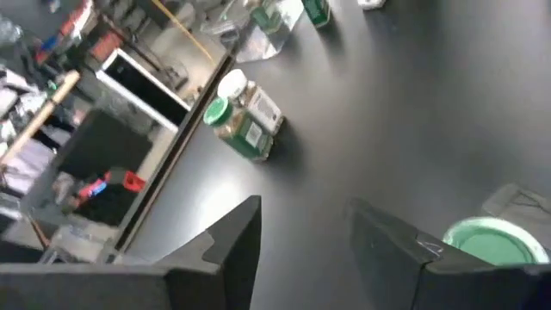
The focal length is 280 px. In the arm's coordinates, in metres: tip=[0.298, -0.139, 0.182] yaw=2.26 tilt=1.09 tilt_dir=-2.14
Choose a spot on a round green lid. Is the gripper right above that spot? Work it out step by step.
Round green lid: pixel (494, 241)
Spot straight below the gripper: (401, 297)
Gap right in the picture ≈ 0.067 m
Gap up in the picture ≈ 0.001 m
Picture right, in the arm's axes = (cos(yaw), sin(yaw)) = (cos(2.26), sin(2.26)) = (-0.636, 0.772)
Picture up, in the arm's axes = (-sin(yaw), cos(yaw)) = (-0.772, -0.636)
Move = gap right × picture right + gap up × picture up = 0.067 × (-0.636, 0.772) + 0.001 × (-0.772, -0.636) = (-0.043, 0.051) m
Target = tip + move = (0.298, -0.139) + (-0.043, 0.051) = (0.255, -0.088) m
Distance to move = √((-0.043)² + 0.051²) = 0.067 m
Lined up (within 0.02 m)? 0.067 ≥ 0.02, so no
